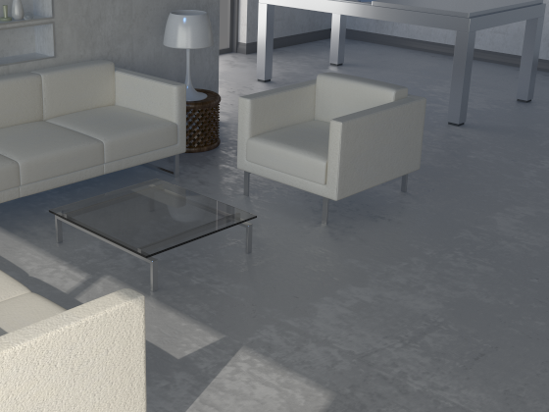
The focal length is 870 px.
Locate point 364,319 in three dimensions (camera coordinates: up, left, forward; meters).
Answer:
(-0.49, -0.38, 3.83)

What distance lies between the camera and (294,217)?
490 cm

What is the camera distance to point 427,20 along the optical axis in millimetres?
6717

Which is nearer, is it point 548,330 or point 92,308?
point 92,308

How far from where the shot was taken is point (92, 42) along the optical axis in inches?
224

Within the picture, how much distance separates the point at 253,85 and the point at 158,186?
3315 mm

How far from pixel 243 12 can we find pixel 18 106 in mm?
4428

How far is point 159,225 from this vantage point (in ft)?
13.8

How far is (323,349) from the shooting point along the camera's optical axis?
140 inches

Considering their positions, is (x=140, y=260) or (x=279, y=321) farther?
(x=140, y=260)

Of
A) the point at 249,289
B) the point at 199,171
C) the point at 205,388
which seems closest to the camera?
the point at 205,388

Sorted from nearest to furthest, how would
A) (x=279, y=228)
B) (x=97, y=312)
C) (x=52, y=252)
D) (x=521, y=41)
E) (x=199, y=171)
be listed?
1. (x=97, y=312)
2. (x=52, y=252)
3. (x=279, y=228)
4. (x=199, y=171)
5. (x=521, y=41)

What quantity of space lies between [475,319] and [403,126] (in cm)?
148

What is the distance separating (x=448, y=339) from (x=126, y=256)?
160 centimetres

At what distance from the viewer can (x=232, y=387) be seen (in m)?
3.27

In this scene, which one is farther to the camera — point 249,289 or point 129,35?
point 129,35

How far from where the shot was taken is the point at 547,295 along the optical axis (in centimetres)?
413

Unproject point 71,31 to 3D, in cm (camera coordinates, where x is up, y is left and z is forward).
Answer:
(113, 132, 553)

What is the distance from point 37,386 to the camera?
242 cm

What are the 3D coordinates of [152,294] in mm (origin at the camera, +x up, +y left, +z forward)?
(-404, 556, 3940)

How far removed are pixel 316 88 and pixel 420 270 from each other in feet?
5.08

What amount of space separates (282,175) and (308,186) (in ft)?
0.62

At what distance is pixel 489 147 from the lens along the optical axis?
629 cm
